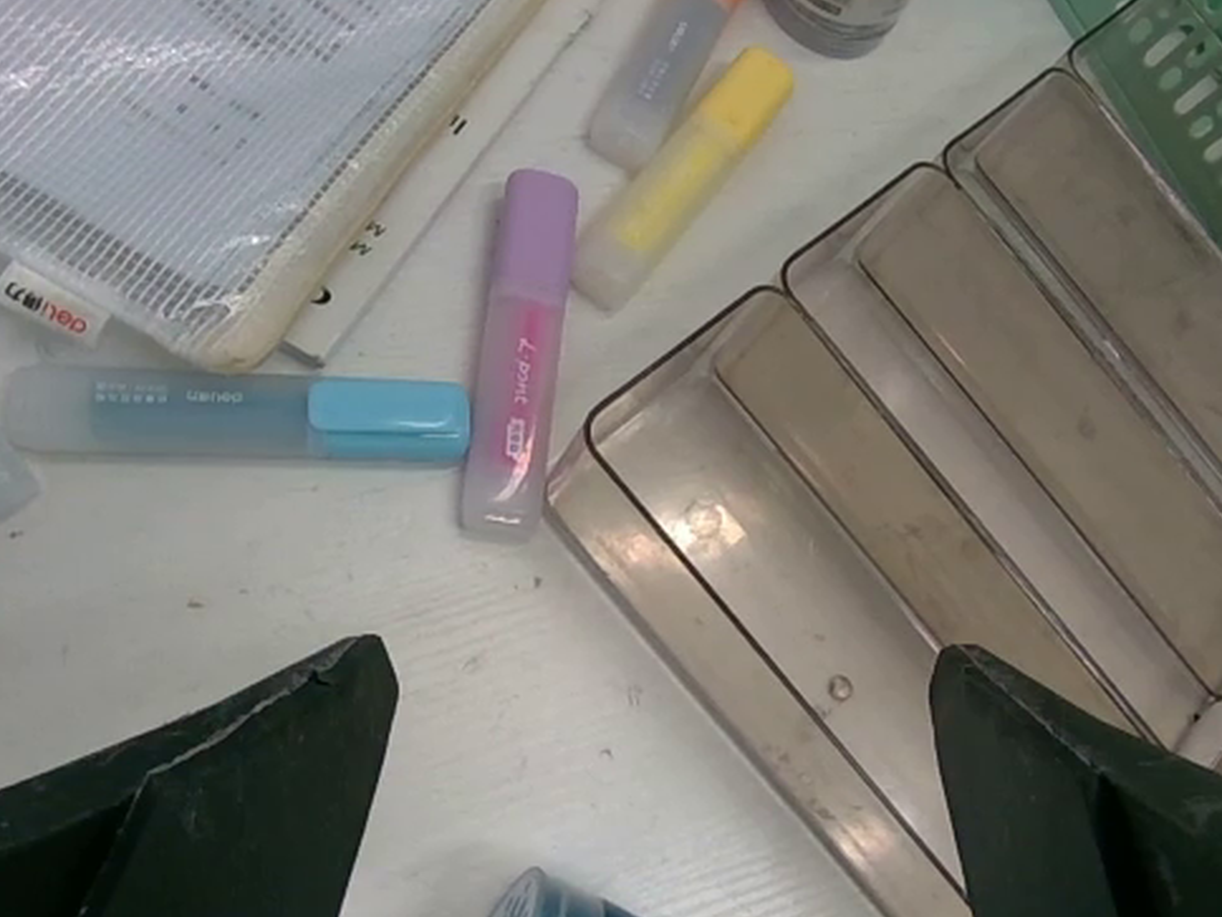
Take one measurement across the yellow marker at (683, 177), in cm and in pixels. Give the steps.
True size ≈ 2.2 cm
Edges: (657, 156), (708, 198)
Size in pixels = √((708 − 657)² + (198 − 156)²) = 66 px
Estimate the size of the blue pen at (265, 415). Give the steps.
True size ≈ 12.1 cm
Edges: (6, 408), (468, 421)
Size in pixels = √((468 − 6)² + (421 − 408)²) = 462 px
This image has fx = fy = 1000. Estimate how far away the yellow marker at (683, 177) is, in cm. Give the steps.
Depth = focal length × true size / size in pixels = 1000 × 2.2 / 66 = 33.3 cm
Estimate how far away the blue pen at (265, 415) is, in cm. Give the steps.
Depth = focal length × true size / size in pixels = 1000 × 12.1 / 462 = 26.2 cm
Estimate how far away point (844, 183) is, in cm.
37.7
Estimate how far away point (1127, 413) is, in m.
0.400
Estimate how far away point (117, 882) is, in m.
0.082
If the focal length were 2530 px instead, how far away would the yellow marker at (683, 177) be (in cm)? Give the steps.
Depth = focal length × true size / size in pixels = 2530 × 2.2 / 66 = 84.3 cm
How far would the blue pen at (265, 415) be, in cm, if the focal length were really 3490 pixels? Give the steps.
Depth = focal length × true size / size in pixels = 3490 × 12.1 / 462 = 91.4 cm
